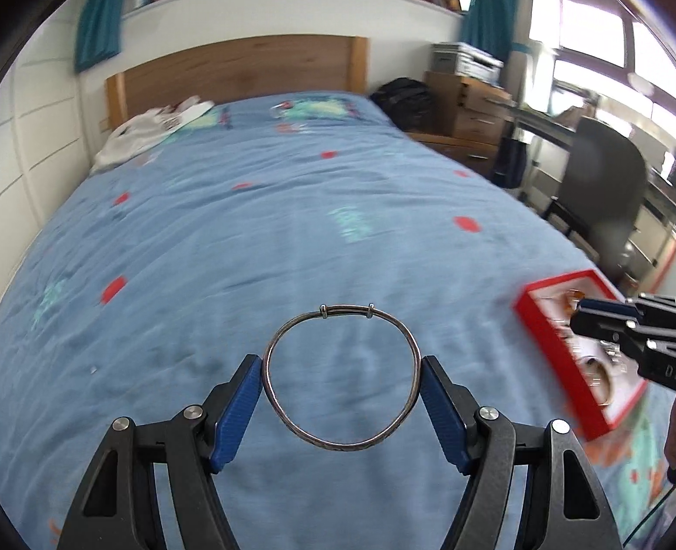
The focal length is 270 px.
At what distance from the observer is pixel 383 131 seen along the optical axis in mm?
909

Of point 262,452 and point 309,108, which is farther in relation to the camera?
point 309,108

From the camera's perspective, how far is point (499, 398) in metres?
0.19

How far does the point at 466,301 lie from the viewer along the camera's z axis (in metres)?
0.28

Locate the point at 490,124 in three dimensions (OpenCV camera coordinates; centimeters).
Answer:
(99.8, -101.0, 134.9)

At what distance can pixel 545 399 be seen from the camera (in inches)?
7.05

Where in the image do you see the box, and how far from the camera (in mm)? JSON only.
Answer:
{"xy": [547, 345], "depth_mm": 218}

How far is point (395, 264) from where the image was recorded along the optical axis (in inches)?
12.46

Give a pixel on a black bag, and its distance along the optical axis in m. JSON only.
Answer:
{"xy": [402, 99], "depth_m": 1.252}

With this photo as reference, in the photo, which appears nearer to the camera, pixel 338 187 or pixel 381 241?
pixel 381 241

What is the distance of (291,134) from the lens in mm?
784

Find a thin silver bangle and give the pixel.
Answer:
(341, 312)

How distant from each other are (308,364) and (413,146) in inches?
31.84

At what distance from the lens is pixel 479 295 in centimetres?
28.3

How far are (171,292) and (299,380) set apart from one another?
0.18m

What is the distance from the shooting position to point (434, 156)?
0.74m

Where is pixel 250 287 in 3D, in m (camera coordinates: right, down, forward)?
(-0.093, 0.013, 0.275)

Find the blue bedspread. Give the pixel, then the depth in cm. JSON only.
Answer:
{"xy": [269, 236], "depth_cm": 34.7}

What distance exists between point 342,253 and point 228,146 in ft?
2.02

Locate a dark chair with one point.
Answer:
(604, 188)

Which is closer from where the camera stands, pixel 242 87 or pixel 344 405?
pixel 344 405

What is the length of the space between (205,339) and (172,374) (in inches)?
1.86
